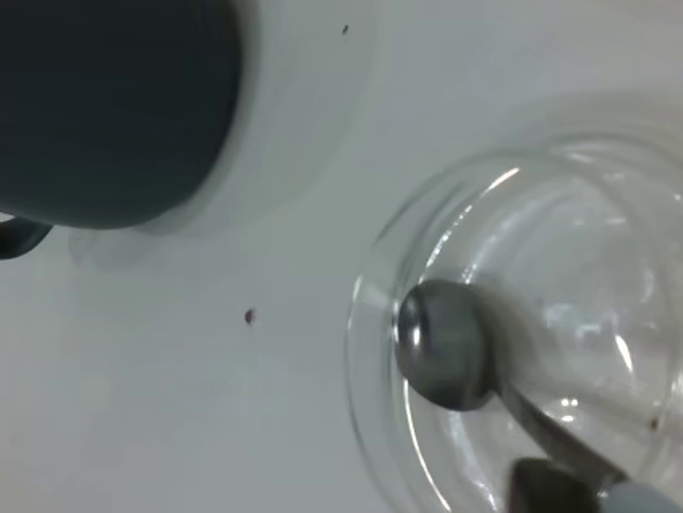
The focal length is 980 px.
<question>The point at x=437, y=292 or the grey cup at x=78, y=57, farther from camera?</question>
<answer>The grey cup at x=78, y=57.</answer>
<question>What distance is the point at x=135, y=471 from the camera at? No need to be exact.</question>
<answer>31 cm.</answer>
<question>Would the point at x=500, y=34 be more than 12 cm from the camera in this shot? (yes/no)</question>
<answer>Yes.</answer>
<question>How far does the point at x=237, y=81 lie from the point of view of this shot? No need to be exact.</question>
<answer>29 cm.</answer>
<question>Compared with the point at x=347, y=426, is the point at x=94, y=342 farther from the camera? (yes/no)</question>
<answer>Yes.</answer>
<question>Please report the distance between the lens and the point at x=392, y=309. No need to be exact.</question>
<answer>23 cm.</answer>
